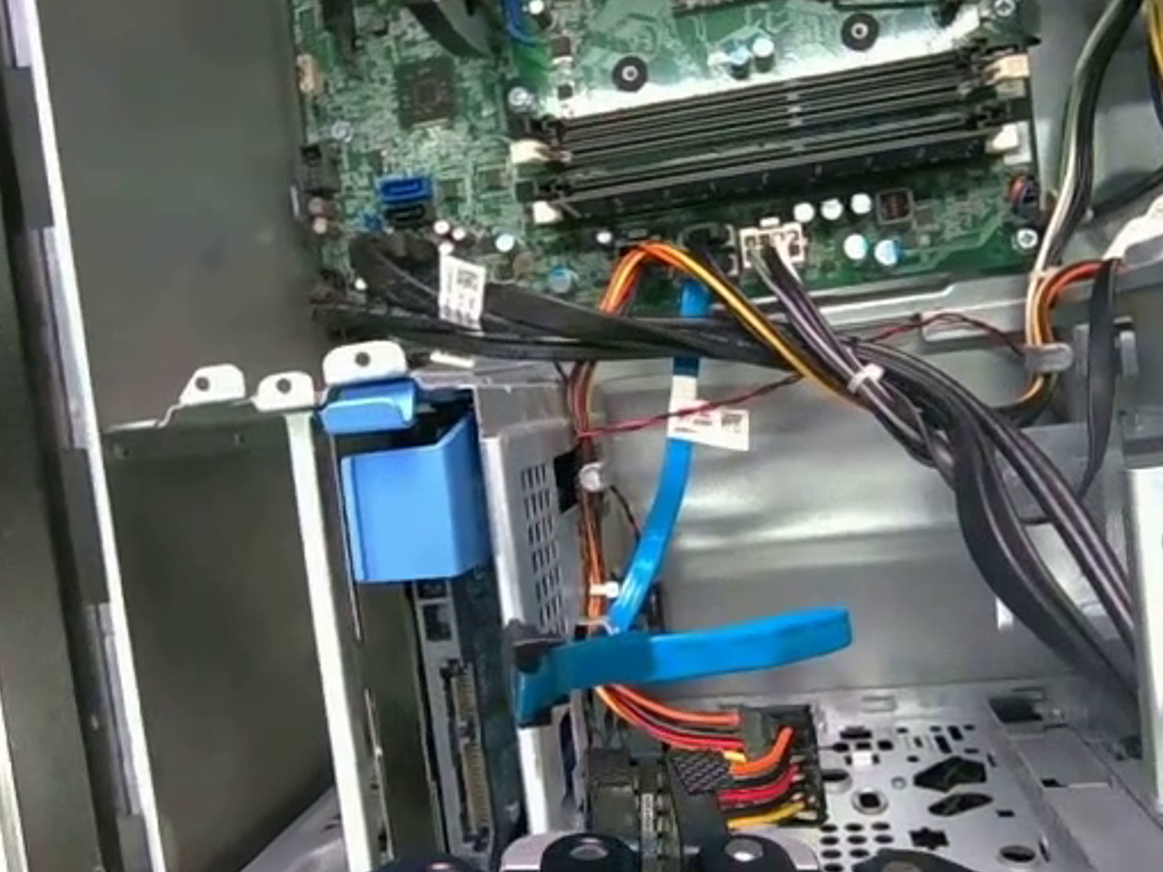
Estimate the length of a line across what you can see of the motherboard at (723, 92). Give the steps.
True size ≈ 24.2 cm
Endpoints: (301, 92), (1029, 92)
Size in pixels = 1029 − 301 = 728 px
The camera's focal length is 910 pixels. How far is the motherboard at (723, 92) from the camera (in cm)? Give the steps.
Distance = focal length × true size ÷ size in pixels = 910 × 24.2 ÷ 728 = 30.2 cm
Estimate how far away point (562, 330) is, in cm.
25.1
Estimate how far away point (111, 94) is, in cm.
20.7
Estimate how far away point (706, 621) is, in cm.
33.0
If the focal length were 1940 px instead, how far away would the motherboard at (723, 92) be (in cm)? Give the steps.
Distance = focal length × true size ÷ size in pixels = 1940 × 24.2 ÷ 728 = 64.5 cm
